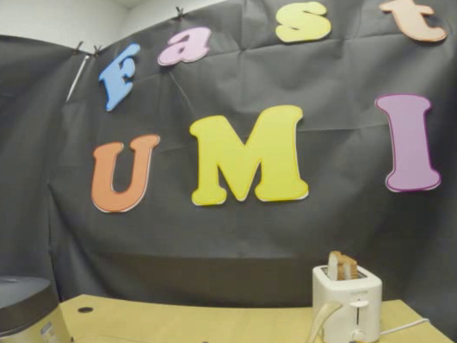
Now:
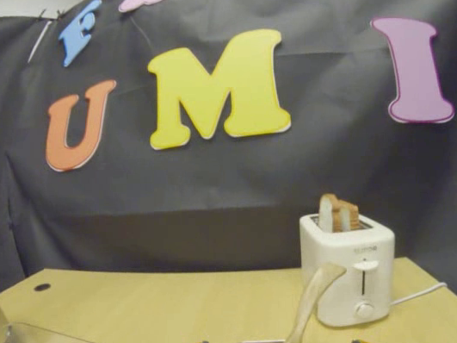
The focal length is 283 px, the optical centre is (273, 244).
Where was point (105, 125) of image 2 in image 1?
[150, 177]
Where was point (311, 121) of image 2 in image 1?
[324, 191]
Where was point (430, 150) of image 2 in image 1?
[419, 212]
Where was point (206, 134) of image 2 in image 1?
[240, 196]
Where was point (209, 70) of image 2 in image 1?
[243, 140]
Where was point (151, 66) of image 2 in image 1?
[192, 129]
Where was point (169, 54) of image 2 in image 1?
[208, 120]
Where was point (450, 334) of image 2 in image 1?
out of view
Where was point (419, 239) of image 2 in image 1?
[409, 285]
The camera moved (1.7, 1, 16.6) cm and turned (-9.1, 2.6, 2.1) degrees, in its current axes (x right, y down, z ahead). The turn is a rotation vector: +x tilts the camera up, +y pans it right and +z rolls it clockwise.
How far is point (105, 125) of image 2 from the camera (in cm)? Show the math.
Same point in image 1: (150, 177)
Lens distortion: too large to triangulate
Depth ≈ 64.2 cm
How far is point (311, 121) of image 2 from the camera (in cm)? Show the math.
Same point in image 1: (324, 191)
Lens distortion: too large to triangulate
Depth ≈ 54.7 cm
